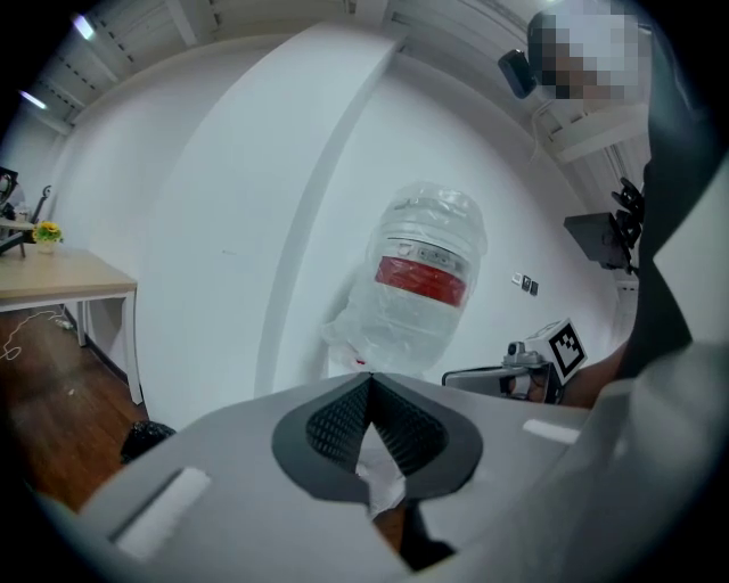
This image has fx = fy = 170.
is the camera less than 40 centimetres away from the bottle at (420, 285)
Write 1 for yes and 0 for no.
1
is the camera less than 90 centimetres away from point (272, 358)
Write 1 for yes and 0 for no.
1
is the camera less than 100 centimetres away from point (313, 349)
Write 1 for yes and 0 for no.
1
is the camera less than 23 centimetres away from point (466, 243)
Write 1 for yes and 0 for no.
0
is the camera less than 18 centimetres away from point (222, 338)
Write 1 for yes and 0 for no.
0
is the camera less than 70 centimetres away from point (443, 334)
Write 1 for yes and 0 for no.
1
